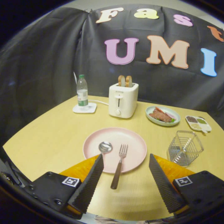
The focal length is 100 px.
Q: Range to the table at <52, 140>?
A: 35.3 centimetres
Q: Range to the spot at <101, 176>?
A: 22.3 centimetres
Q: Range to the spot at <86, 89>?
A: 54.0 centimetres
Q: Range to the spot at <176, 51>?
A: 55.6 centimetres
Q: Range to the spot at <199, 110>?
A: 67.6 centimetres
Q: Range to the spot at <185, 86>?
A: 65.7 centimetres
